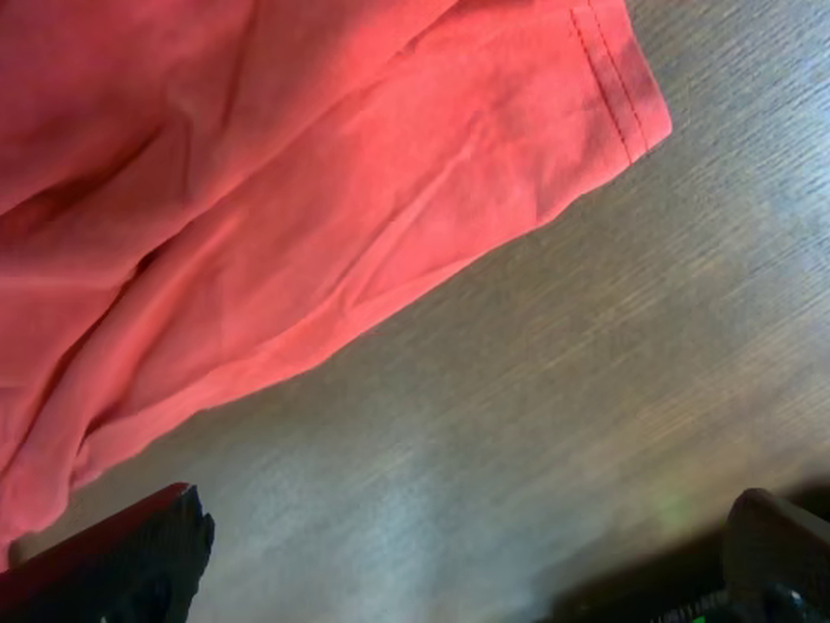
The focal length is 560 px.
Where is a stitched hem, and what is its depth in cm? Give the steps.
Location: (630, 92)
Edge pixels: (599, 85), (647, 65)
Span in the image = √((647 - 599)² + (85 - 65)²) = 52 px
Actual span ≈ 1.5 cm
Distance from the camera = focal length · actual span / span in the image = 560 · 1.5 / 52 = 16.2 cm
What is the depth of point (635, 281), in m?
0.21
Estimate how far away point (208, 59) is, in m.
0.18
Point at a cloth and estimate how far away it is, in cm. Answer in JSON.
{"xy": [218, 170], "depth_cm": 17.7}
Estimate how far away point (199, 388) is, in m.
0.24
